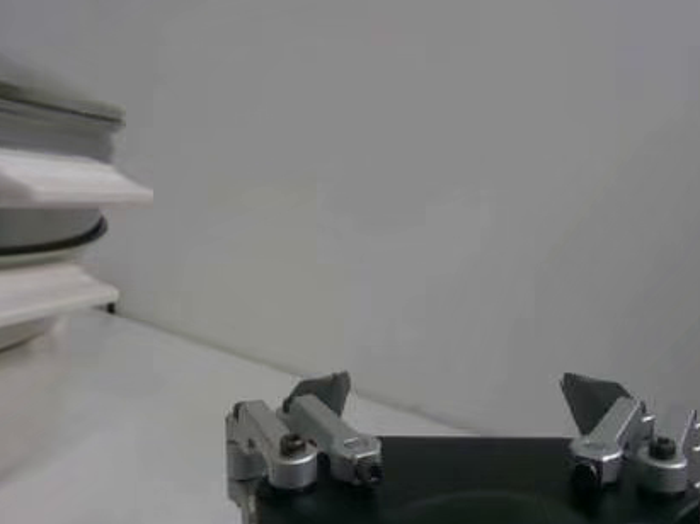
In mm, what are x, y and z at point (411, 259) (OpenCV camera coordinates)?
(64, -3, 564)

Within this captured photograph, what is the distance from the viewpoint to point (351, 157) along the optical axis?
57.4cm

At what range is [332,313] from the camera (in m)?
0.596

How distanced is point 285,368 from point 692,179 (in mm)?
450

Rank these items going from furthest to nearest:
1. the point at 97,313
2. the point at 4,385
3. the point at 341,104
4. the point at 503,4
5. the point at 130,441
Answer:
the point at 97,313 → the point at 341,104 → the point at 503,4 → the point at 130,441 → the point at 4,385

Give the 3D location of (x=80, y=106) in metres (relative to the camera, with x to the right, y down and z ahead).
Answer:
(-0.138, -0.081, 0.310)

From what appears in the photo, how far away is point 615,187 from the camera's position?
1.617ft

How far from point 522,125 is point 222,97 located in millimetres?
315

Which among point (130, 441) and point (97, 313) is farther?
point (97, 313)

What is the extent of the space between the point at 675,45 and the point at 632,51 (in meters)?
0.037

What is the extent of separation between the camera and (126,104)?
0.639 metres

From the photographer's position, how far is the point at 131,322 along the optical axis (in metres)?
0.653

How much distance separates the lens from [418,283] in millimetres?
565

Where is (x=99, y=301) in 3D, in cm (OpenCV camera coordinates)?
(-13.5, 2.2, 32.8)

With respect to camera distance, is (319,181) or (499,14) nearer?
(499,14)

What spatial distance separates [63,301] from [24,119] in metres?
0.089

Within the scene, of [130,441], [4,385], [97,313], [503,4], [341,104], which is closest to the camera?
[4,385]

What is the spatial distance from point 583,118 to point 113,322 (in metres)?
0.530

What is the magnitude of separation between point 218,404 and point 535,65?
16.70 inches

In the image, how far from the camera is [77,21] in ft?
2.108

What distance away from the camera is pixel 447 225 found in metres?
0.548

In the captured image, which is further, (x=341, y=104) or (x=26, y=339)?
(x=341, y=104)

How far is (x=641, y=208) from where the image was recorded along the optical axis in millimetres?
488
